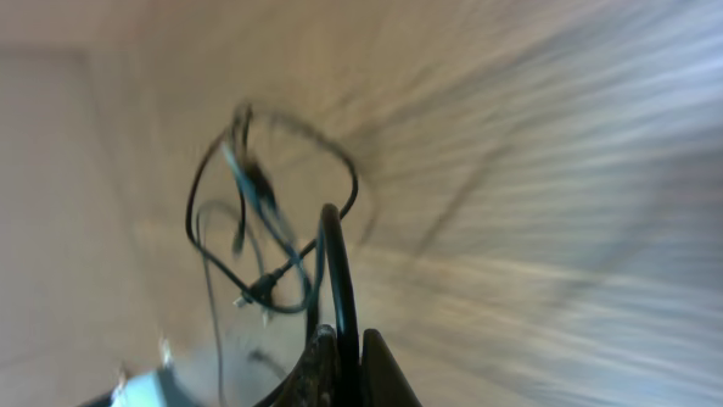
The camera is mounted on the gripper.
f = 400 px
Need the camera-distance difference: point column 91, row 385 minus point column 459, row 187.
That's about 64.7cm.

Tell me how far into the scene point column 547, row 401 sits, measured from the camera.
I'd estimate 23.3cm.

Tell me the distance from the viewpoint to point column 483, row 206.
Roughly 23.0cm.

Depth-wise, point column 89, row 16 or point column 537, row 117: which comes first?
Point column 537, row 117 is closer to the camera.

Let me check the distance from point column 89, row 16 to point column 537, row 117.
Just about 80.5cm.

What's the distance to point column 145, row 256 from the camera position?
Roughly 87.6cm from the viewpoint.

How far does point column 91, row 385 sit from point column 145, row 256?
It comes to 32.4cm.

